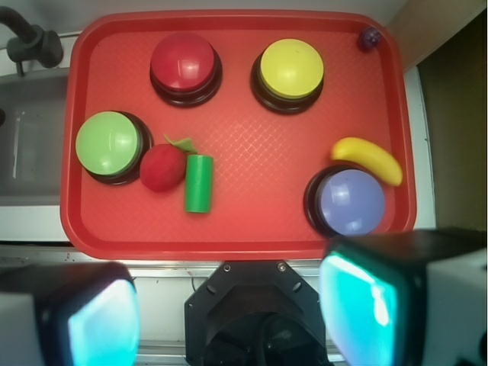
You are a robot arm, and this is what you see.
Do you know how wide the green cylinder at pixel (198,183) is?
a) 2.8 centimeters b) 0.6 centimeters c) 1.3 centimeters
a
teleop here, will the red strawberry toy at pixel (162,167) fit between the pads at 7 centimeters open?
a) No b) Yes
b
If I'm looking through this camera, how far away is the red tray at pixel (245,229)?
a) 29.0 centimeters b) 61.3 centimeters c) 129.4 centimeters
a
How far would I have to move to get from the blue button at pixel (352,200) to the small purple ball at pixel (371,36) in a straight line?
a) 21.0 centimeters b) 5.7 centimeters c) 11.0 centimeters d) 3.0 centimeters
a
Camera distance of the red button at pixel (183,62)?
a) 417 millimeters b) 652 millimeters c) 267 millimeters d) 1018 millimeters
c
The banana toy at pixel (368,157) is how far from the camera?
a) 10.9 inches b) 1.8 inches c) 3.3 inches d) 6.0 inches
a
